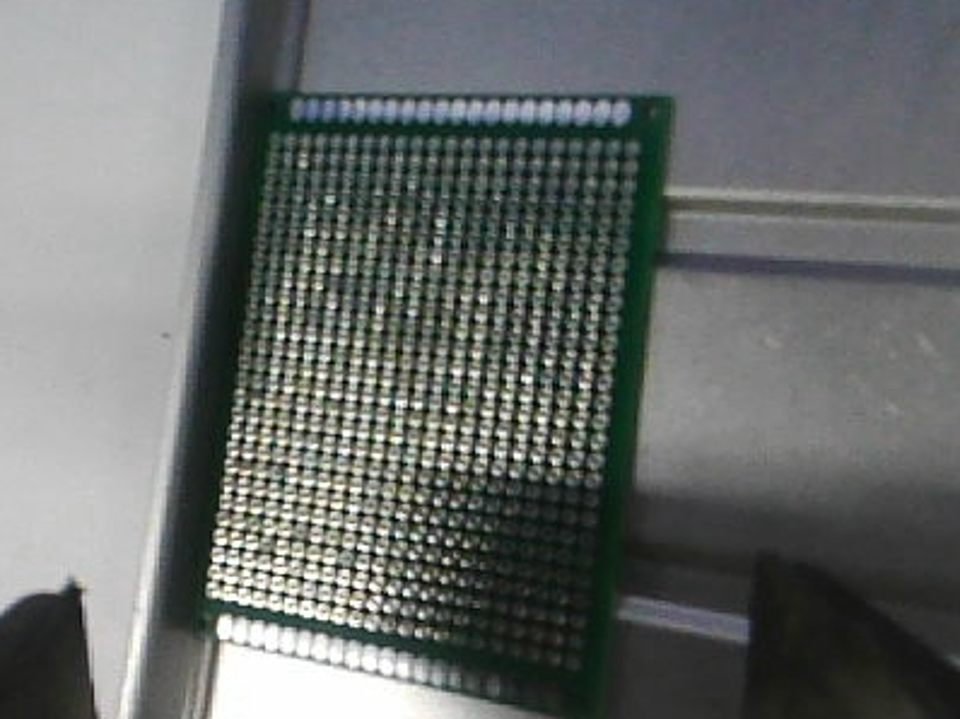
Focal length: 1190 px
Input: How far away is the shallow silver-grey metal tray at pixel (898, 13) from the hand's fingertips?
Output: 9.8 cm
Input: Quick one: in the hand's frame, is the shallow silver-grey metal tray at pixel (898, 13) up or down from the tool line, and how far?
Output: 5.7 cm up
